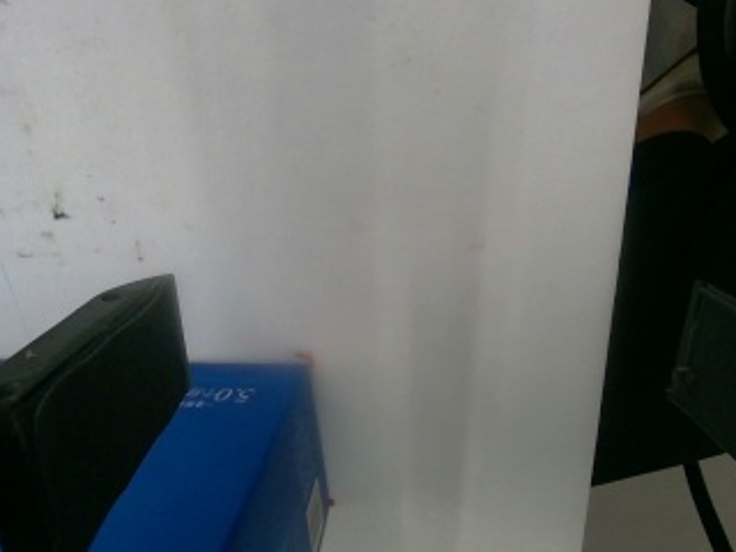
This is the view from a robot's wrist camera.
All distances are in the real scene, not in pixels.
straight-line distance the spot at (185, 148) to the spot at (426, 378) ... 15 cm
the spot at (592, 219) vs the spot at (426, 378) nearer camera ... the spot at (592, 219)
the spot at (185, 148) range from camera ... 22 cm
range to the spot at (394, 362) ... 24 cm
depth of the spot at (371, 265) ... 23 cm
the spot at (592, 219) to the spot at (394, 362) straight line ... 11 cm
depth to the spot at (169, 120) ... 21 cm
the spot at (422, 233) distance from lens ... 22 cm
